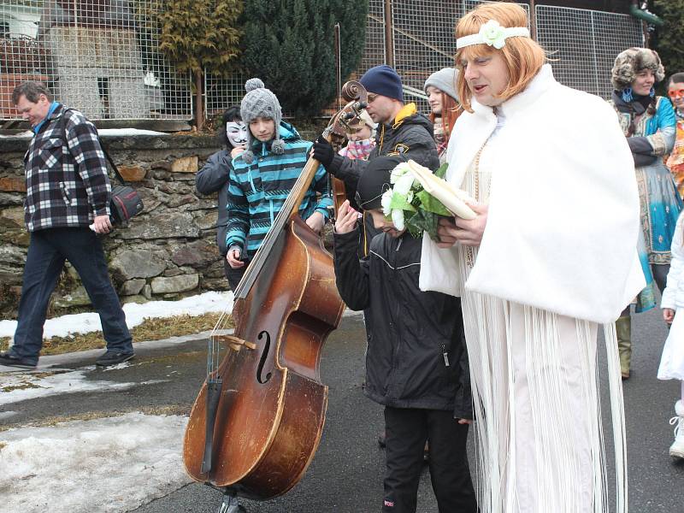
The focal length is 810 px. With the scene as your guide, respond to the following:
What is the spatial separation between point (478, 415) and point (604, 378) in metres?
3.20

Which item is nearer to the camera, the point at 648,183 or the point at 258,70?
the point at 648,183

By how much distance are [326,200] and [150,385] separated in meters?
2.05

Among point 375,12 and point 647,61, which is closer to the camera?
point 647,61

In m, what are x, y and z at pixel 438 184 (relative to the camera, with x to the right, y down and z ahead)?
(0.30, -0.23, 2.53)

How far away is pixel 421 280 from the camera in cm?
288

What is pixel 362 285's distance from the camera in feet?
10.8

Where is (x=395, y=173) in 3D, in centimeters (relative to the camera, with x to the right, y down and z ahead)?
(17, -27, 264)

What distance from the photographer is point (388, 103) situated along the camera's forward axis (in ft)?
13.9

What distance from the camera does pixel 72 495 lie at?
3.93 metres

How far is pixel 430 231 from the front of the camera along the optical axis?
2611mm

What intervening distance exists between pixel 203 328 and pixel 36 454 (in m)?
3.59

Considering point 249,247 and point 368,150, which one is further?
point 368,150

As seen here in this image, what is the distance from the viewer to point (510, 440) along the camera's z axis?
8.86ft

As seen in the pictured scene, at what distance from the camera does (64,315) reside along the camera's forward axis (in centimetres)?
798

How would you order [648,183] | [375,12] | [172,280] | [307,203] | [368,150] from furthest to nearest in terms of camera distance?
1. [375,12]
2. [172,280]
3. [368,150]
4. [648,183]
5. [307,203]

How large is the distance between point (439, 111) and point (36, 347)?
374cm

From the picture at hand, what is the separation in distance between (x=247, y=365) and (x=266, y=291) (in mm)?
417

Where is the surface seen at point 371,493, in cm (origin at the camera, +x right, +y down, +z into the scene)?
(15, 120, 408)

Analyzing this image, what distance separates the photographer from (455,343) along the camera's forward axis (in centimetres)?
314

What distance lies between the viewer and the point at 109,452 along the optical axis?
174 inches

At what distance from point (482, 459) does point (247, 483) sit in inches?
38.5

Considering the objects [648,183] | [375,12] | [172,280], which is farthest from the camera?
[375,12]
